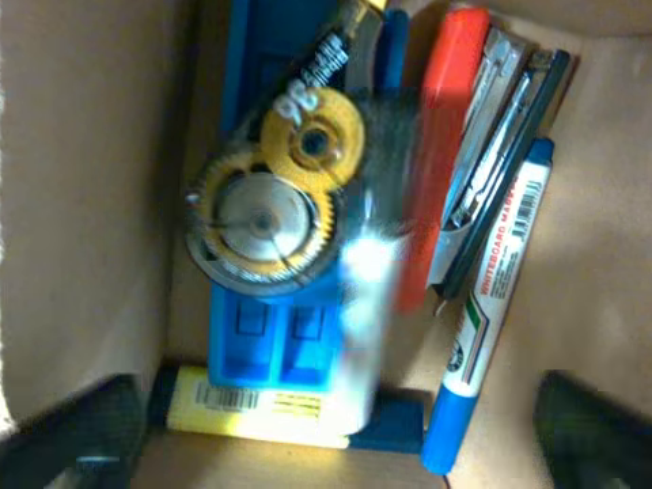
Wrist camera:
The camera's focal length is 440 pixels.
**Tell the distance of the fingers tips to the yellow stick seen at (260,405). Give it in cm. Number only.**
9.7

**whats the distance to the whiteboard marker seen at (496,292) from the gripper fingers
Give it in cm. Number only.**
9.5

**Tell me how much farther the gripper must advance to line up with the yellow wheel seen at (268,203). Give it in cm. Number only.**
4.6

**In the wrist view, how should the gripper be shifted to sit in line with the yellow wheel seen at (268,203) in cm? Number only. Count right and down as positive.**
-1.8, -2.9

